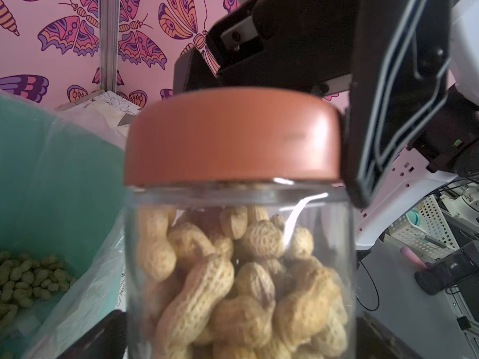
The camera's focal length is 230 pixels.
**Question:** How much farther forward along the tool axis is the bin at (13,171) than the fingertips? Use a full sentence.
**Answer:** For the fingertips to be even with the bin at (13,171), the arm must advance 0.167 m.

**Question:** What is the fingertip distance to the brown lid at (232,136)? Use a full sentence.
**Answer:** The separation between the fingertips and the brown lid at (232,136) measures 0.074 m.

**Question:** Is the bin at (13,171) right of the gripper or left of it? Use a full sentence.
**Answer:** To center on the bin at (13,171), the arm must translate left.

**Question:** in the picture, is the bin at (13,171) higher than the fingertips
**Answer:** Yes.

